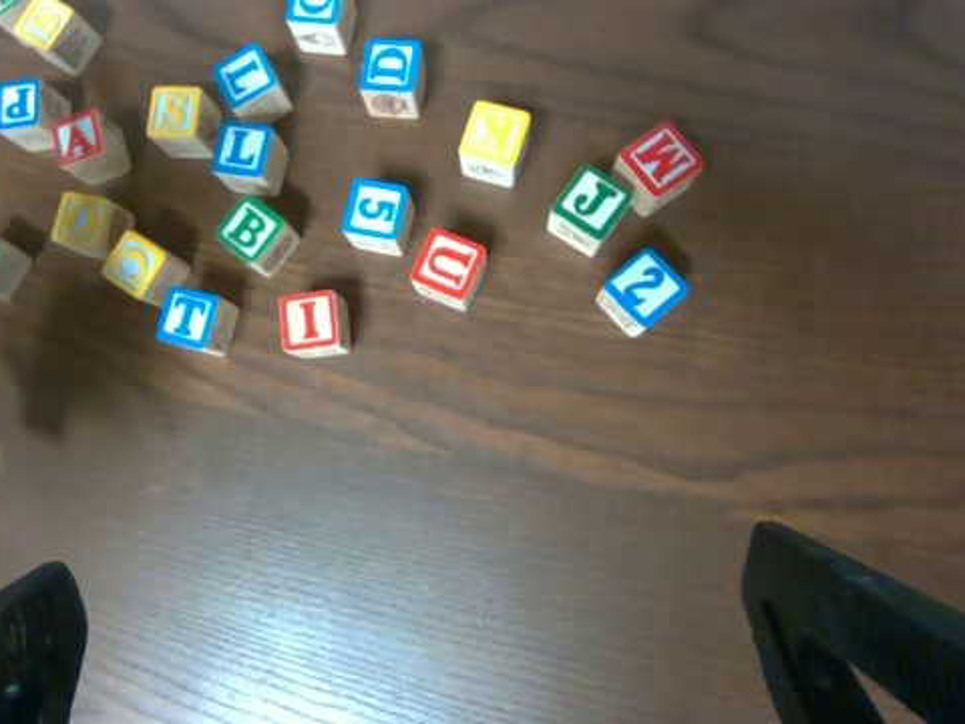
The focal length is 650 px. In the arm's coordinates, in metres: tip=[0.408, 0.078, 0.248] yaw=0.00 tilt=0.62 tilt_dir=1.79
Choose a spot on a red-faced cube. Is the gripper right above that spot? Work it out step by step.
Red-faced cube: at (447, 274)
Going straight down, the gripper lands at: (464, 507)
Offset right in the image ≈ -0.005 m
Offset up in the image ≈ 0.116 m
Image right, in the arm's axes = (cos(yaw), sin(yaw)) = (cos(0.00), sin(0.00)) = (1.000, 0.000)
Image up, in the arm's axes = (-sin(yaw), cos(yaw)) = (0.000, 1.000)
Move = offset right × image right + offset up × image up = -0.005 × (1.000, 0.000) + 0.116 × (0.000, 1.000) = (-0.005, 0.116) m
Target = tip + move = (0.408, 0.078) + (-0.005, 0.116) = (0.403, 0.194) m
Distance to move = √((-0.005)² + 0.116²) = 0.116 m
Lined up (within 0.02 m)? 0.116 ≥ 0.02, so no
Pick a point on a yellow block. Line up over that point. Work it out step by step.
Yellow block: at (497, 131)
Going straight down, the gripper lands at: (464, 507)
Offset right in the image ≈ 0.021 m
Offset up in the image ≈ 0.189 m
Image right, in the arm's axes = (cos(yaw), sin(yaw)) = (cos(0.00), sin(0.00)) = (1.000, 0.000)
Image up, in the arm's axes = (-sin(yaw), cos(yaw)) = (0.000, 1.000)
Move = offset right × image right + offset up × image up = 0.021 × (1.000, 0.000) + 0.189 × (0.000, 1.000) = (0.021, 0.189) m
Target = tip + move = (0.408, 0.078) + (0.021, 0.189) = (0.429, 0.267) m
Distance to move = √(0.021² + 0.189²) = 0.190 m
Lined up before the move (within 0.02 m)? 0.190 ≥ 0.02, so no
